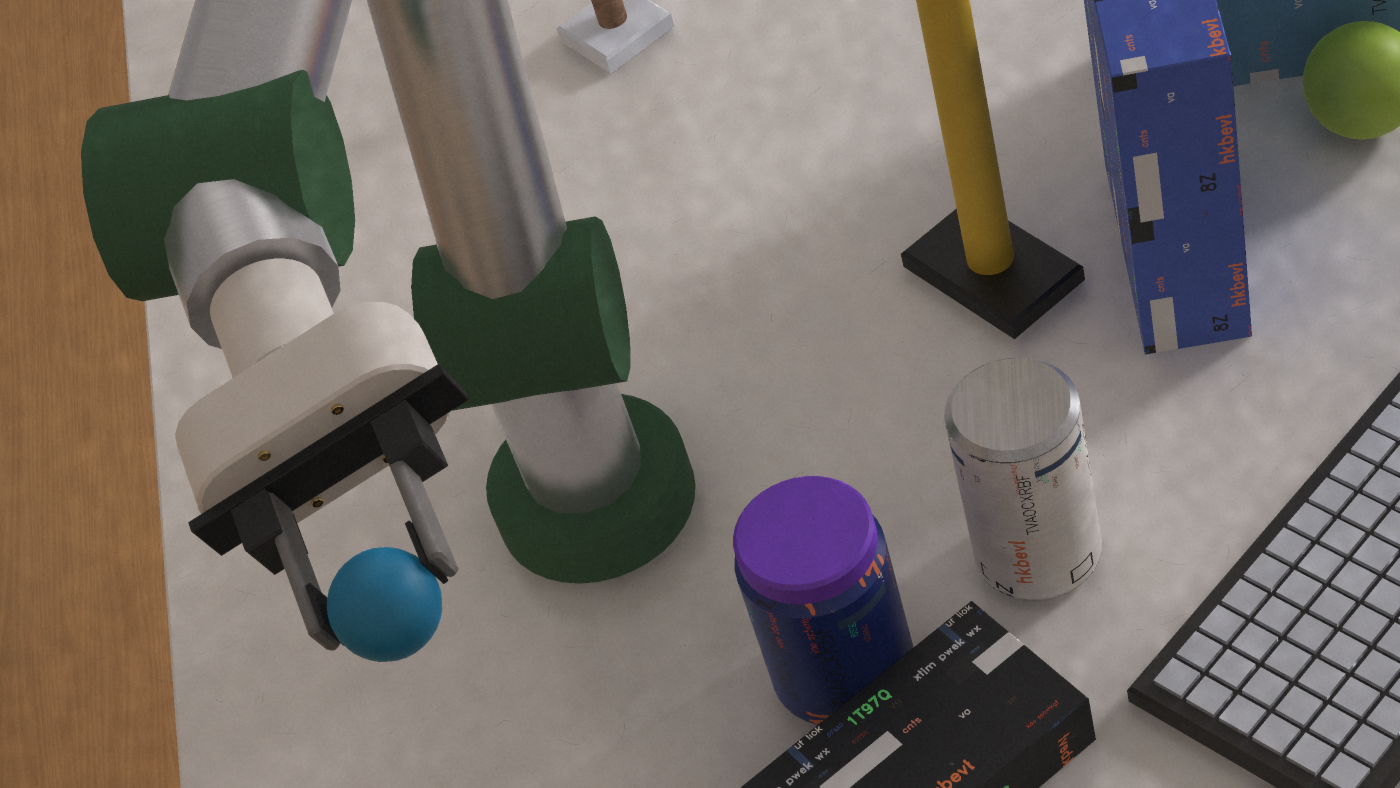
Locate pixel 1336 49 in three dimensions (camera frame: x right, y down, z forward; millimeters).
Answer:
(357, -193, 1423)

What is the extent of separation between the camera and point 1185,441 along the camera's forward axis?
1348mm

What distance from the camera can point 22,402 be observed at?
2.856 metres

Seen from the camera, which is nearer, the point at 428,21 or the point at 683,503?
the point at 428,21

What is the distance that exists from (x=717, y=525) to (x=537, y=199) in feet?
0.775

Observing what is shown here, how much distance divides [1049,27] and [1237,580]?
0.450 metres

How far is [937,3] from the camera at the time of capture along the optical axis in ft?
4.212

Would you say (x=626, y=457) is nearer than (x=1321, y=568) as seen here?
No

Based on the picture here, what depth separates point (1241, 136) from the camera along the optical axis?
148.3 cm

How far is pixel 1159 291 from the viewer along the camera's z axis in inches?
53.28

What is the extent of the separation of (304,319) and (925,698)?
389 millimetres

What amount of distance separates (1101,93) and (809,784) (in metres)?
0.417

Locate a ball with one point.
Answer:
[384,604]

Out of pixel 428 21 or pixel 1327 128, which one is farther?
pixel 1327 128

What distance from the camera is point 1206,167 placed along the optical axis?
1286 millimetres

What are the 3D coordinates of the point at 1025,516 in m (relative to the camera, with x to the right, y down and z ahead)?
(0.160, 0.060, 1.244)

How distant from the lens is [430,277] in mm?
1258

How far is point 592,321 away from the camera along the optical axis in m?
1.241
